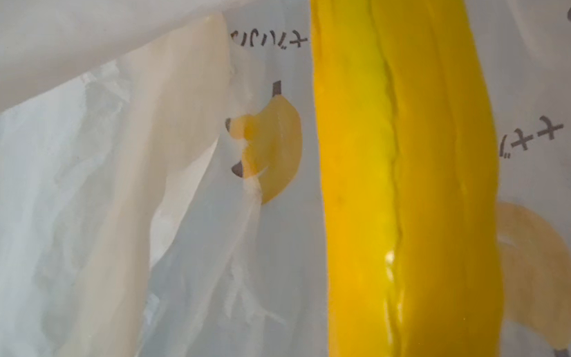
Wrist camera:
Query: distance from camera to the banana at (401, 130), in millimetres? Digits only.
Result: 71
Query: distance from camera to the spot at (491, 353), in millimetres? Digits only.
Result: 77
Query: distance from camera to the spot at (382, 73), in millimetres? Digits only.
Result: 72
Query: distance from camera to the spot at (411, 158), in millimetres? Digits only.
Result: 71
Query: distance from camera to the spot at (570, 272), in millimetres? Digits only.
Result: 159
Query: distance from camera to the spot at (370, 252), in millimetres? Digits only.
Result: 75
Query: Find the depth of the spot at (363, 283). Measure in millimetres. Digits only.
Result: 76
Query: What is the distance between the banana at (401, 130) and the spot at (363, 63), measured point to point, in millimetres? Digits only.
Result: 12
